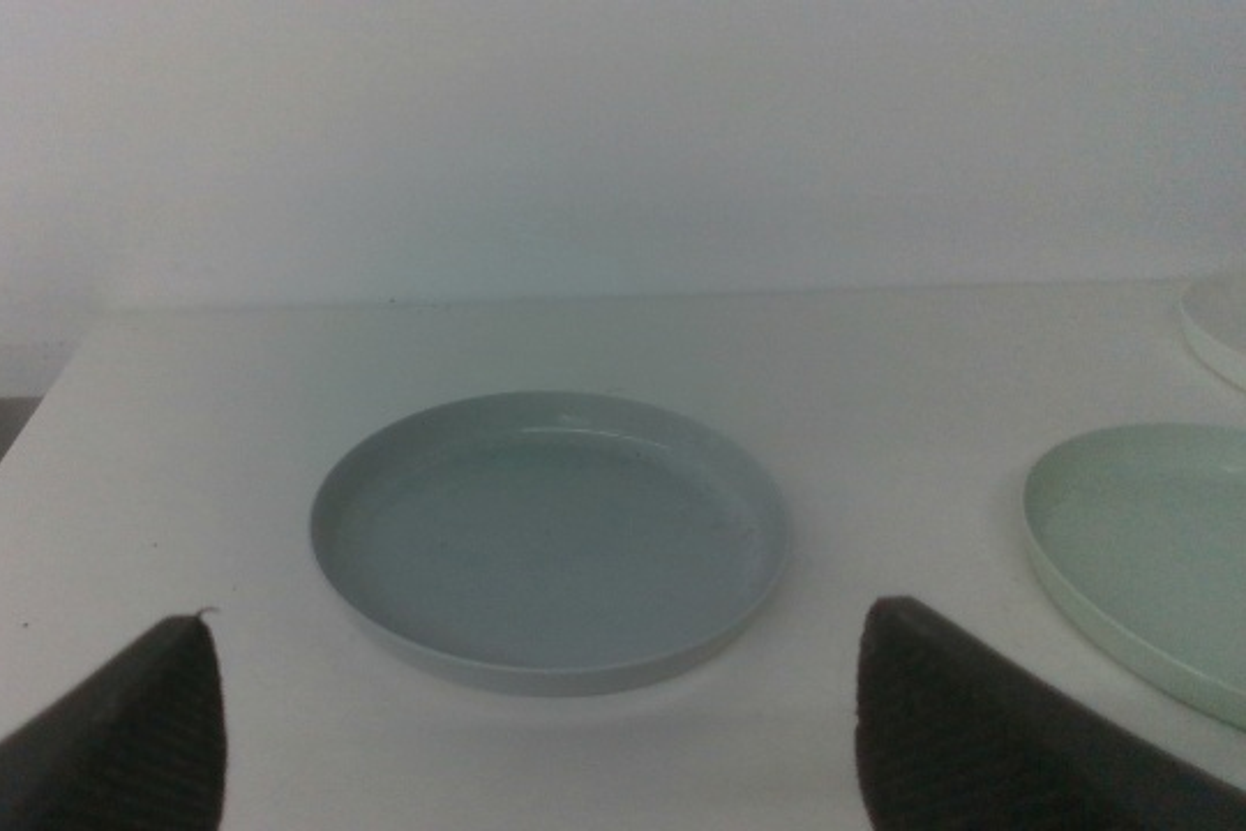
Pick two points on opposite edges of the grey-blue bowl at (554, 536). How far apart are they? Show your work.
Physical size ≈ 18.1 cm
Opposite edges: (312, 543), (785, 543)
Apparent size = 785 - 312 = 473 px
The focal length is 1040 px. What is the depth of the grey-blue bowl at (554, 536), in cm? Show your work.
Depth = focal length * physical size / apparent size = 1040 * 18.1 / 473 = 39.8 cm
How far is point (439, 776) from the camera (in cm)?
31.8
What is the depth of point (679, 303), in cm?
62.4
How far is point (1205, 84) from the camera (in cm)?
59.7
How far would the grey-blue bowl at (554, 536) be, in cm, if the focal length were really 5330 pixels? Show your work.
Depth = focal length * physical size / apparent size = 5330 * 18.1 / 473 = 204.0 cm
